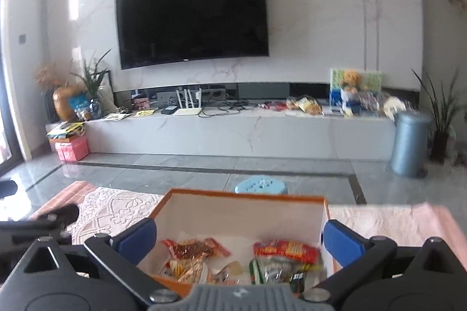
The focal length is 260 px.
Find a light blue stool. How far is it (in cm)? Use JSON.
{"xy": [257, 184], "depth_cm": 122.0}
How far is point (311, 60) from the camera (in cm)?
171.9
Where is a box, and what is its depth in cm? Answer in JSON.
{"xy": [72, 151], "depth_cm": 191.1}
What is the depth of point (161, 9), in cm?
162.4
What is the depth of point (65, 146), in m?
1.904
